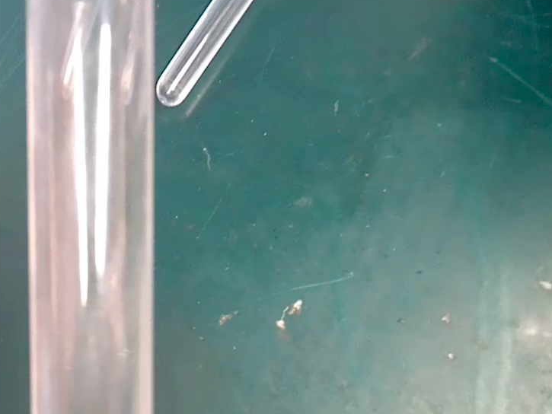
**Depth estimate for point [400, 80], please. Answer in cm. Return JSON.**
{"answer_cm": 23.5}

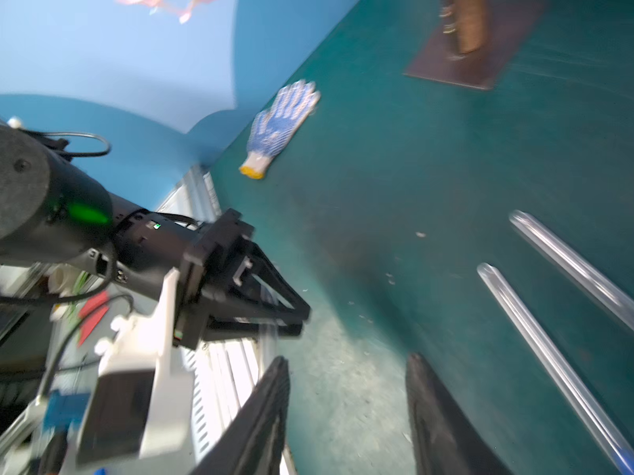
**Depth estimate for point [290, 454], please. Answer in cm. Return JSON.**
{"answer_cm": 31.5}

